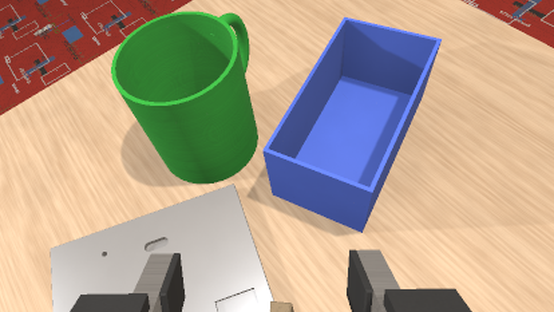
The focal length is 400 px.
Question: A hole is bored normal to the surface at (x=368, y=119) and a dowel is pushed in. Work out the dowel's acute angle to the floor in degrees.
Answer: about 90°

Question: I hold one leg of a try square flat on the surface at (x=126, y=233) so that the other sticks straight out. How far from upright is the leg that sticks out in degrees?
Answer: about 0°

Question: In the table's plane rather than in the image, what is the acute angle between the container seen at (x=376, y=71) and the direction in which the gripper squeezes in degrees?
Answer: about 60°

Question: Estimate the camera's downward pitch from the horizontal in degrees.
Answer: about 57°

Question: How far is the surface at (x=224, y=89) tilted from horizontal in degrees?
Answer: about 89°

